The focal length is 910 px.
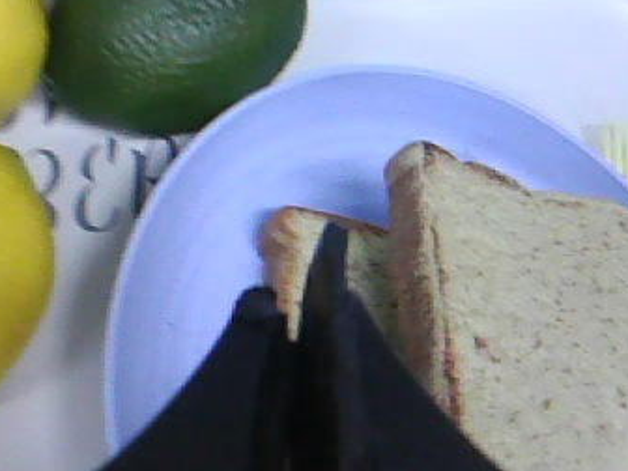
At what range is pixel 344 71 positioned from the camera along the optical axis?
11.91 inches

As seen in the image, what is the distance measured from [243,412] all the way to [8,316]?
0.505 feet

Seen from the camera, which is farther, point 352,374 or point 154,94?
point 154,94

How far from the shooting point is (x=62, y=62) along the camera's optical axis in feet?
0.87

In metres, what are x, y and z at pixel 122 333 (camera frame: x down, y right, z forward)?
(0.025, -0.050, 0.241)

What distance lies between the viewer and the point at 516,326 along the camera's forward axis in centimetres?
25.0

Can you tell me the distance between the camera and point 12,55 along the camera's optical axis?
241 mm

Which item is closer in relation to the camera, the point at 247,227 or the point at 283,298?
the point at 283,298

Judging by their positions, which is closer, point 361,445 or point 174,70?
point 361,445

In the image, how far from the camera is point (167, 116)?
0.27 metres

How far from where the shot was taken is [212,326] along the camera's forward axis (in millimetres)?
289

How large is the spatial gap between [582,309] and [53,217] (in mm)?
159

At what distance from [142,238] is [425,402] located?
0.551 feet

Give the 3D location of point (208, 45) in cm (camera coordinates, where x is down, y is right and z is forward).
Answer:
(-5.5, -3.0, 26.0)

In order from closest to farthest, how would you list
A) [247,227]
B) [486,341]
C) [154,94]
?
[486,341], [154,94], [247,227]

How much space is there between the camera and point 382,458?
80mm

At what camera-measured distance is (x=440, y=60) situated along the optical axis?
368 mm

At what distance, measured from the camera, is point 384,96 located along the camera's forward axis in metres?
0.32

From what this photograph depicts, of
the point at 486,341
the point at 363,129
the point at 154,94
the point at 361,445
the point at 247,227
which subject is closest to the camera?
the point at 361,445

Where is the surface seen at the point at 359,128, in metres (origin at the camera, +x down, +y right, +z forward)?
(-0.039, 0.017, 0.329)

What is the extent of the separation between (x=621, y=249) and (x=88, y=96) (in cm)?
16.8

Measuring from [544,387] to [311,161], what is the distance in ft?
0.38

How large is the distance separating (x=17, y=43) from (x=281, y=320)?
16.0cm
